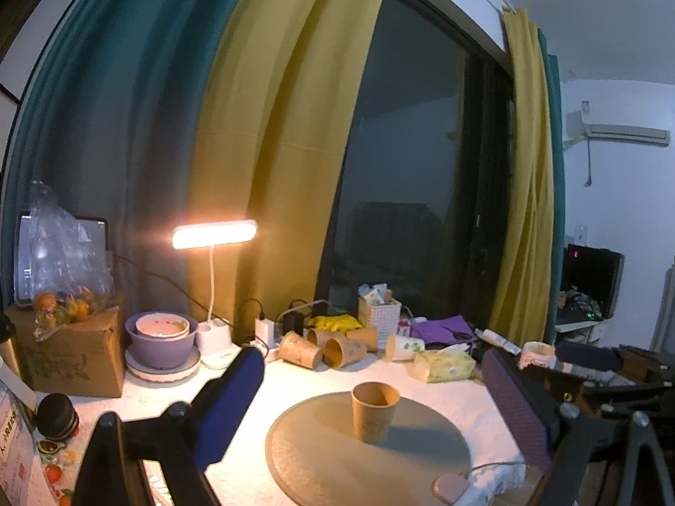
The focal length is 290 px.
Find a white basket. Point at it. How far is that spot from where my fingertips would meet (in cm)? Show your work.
Where the fingertips would meet: at (370, 347), depth ~ 13.1 cm
White basket: at (382, 317), depth ~ 78.5 cm
Forward = object depth - fingertip depth = 78.5 - 13.1 = 65.4 cm
Right of the fingertips ~ 3.1 cm
Down from the fingertips ~ 8.8 cm
Distance = sqrt(forward**2 + right**2 + down**2) = sqrt(65.4**2 + 3.1**2 + 8.8**2) = 66.1 cm
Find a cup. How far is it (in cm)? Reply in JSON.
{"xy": [371, 422], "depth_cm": 37.2}
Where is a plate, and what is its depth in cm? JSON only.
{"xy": [161, 375], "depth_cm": 39.5}
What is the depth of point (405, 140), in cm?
101.9
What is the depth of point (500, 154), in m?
1.26
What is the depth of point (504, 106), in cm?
122.8
